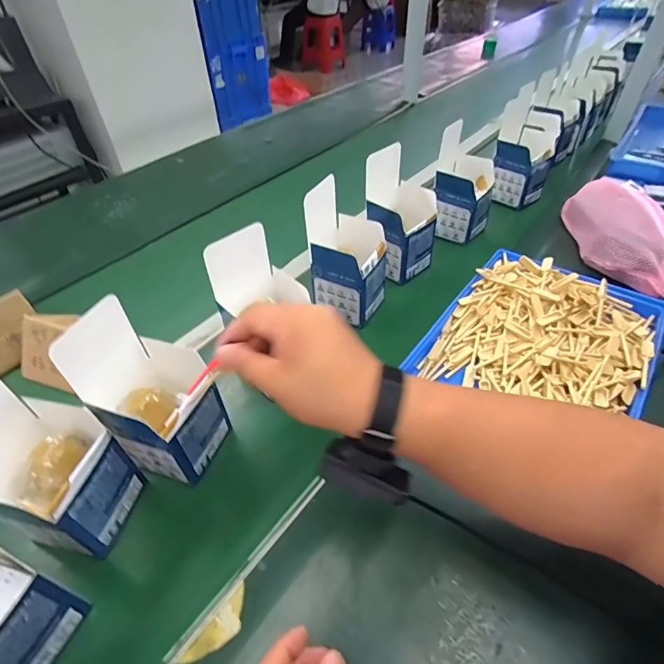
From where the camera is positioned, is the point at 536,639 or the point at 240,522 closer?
the point at 536,639

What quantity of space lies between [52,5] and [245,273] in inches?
72.81

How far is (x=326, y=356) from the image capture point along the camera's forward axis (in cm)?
29.5

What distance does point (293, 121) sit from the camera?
1.250 meters

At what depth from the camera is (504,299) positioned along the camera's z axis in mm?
558

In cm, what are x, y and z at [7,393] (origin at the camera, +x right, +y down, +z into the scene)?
(-28.3, 5.4, 35.7)

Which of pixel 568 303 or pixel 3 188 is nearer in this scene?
pixel 568 303

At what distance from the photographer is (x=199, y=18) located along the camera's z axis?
1.974 metres

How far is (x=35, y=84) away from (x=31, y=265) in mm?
1514

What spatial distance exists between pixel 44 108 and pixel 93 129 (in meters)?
0.191

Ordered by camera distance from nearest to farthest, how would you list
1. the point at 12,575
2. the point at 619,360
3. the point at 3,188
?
the point at 12,575, the point at 619,360, the point at 3,188

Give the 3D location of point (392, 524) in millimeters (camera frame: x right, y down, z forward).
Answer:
(57, 181, 387)

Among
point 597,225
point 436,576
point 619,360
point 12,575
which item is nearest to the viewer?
point 12,575

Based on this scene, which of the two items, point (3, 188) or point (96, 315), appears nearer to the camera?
point (96, 315)

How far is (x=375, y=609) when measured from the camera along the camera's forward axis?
1.145 feet

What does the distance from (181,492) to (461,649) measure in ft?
1.025

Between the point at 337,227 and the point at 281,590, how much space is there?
1.455ft

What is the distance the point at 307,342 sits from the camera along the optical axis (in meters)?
0.294

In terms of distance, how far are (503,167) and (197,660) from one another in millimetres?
880

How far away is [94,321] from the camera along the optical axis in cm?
36.7

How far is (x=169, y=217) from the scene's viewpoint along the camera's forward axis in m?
0.874

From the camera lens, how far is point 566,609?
0.329m

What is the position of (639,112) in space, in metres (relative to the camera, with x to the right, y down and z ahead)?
(0.793, -0.566, 1.057)
